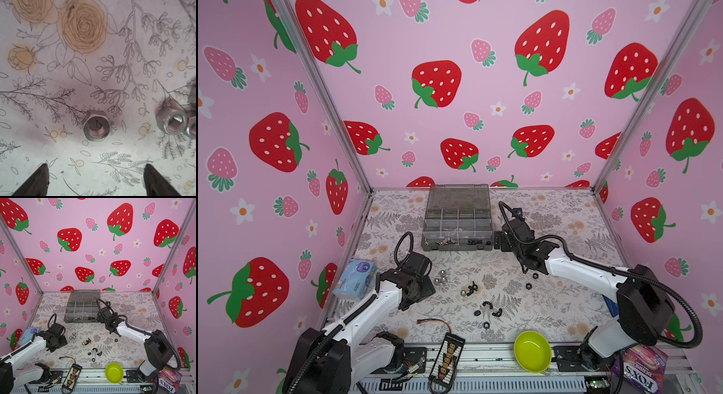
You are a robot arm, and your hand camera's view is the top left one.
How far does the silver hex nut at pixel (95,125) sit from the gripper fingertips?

About 34 mm.

